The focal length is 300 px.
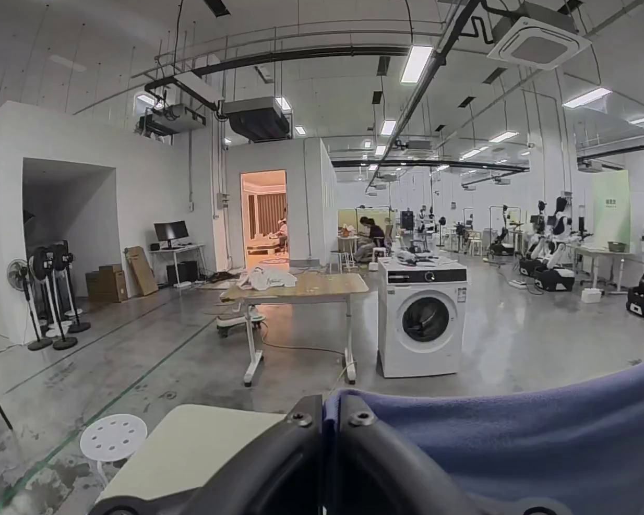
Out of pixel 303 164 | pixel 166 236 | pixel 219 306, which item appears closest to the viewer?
pixel 219 306

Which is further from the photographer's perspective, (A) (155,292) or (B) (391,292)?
(A) (155,292)

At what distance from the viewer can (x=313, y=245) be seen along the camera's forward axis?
270.32 inches

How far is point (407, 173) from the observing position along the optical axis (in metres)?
7.96

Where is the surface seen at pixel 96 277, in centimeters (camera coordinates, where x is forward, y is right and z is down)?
(424.6, -399.0, 30.5)

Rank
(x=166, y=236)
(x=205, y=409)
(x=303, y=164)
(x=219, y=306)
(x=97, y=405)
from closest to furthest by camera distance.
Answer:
(x=205, y=409)
(x=97, y=405)
(x=219, y=306)
(x=166, y=236)
(x=303, y=164)

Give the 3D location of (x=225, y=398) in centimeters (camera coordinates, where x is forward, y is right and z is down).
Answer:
(183.2, -67.9, 97.5)

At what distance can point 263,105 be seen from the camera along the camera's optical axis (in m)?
5.06

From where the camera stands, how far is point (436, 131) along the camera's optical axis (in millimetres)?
8398

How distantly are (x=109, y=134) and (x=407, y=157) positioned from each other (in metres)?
7.24

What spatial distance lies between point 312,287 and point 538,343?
7.530 ft

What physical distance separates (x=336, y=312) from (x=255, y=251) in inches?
175.79

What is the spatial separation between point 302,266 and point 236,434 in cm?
613.9

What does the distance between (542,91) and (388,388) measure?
7.62m

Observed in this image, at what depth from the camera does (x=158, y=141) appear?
17.489 feet

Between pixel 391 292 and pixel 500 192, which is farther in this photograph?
pixel 500 192

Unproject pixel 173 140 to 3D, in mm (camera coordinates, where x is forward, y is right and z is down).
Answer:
(5989, -3449, -2744)

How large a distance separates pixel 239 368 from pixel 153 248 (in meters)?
4.05

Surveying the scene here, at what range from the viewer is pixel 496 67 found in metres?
5.80

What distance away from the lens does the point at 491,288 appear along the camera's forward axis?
445.4 cm

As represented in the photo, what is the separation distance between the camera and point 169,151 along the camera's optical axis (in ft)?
18.80

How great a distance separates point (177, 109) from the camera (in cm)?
484.1

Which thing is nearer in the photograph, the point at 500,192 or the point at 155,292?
the point at 155,292
